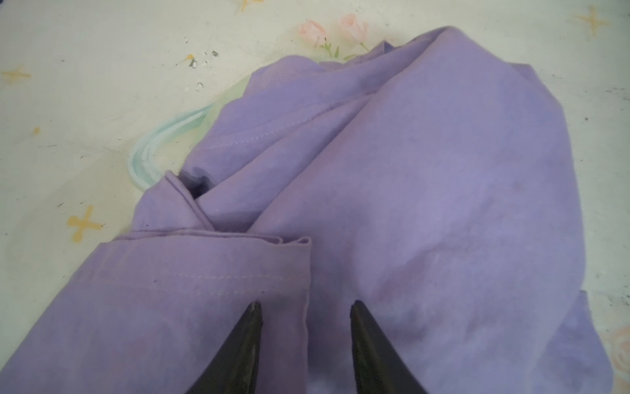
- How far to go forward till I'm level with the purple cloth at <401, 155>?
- 0.042m
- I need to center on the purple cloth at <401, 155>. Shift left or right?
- right
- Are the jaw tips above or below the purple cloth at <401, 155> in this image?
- below
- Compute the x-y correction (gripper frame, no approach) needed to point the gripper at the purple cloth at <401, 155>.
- right by 0.047m, then up by 0.053m
